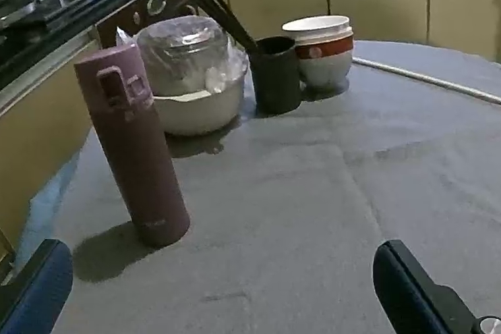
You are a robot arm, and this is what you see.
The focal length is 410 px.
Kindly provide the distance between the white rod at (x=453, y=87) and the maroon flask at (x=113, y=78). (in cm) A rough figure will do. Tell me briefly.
Straight line: 55cm.
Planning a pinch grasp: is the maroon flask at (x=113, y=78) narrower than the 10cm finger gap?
Yep.
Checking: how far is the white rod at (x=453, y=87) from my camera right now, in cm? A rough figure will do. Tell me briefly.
Depth: 59cm.
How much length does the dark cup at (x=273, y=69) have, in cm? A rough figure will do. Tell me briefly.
I'd say 12cm.
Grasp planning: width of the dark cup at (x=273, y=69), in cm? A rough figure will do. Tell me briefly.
I'd say 7cm.
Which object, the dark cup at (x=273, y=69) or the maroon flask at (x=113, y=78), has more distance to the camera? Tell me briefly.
The dark cup is deeper.
